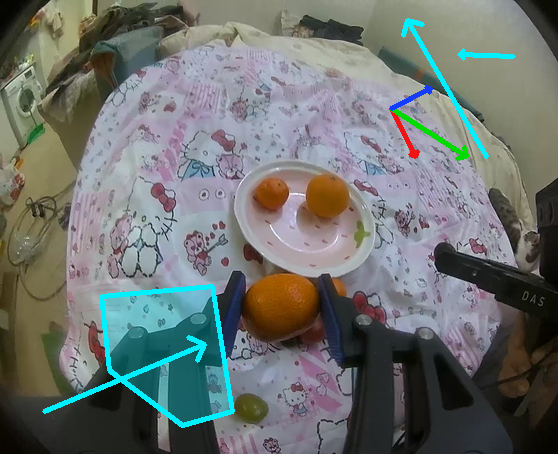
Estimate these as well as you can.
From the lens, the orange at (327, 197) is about 284 mm away.
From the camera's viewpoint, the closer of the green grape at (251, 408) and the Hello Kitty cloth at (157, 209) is the green grape.
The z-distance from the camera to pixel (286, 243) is 274 mm.
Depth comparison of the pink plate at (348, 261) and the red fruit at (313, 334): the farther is the pink plate.
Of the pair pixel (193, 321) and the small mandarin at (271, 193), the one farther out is the small mandarin at (271, 193).
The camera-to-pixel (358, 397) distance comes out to 45 mm.
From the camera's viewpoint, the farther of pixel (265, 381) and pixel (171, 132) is pixel (171, 132).
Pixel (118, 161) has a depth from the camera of 268 mm.
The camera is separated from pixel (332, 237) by 295 mm.
